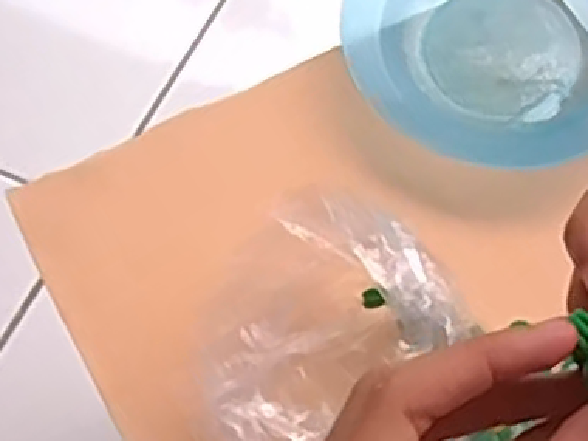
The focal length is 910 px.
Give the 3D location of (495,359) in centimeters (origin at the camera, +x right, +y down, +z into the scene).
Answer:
(4.5, 3.1, 19.8)

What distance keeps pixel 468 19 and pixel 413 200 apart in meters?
0.087

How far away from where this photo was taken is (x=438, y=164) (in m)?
0.358

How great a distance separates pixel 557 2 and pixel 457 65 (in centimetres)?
5.8

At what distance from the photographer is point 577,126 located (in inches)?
13.73

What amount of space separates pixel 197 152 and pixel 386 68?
3.22 inches

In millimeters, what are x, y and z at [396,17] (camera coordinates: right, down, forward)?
(44, -86, 380)

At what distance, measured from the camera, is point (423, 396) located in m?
0.198

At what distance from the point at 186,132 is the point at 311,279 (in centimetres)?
7.6

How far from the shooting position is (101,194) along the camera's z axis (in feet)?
1.180

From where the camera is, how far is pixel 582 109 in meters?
0.354

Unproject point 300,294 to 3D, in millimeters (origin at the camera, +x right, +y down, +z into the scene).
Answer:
(4, 27, 340)

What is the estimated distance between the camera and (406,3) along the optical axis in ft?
1.252

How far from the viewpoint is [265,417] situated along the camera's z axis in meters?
0.294

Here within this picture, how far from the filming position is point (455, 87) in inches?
14.53

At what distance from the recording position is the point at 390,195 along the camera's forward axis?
35.9 centimetres
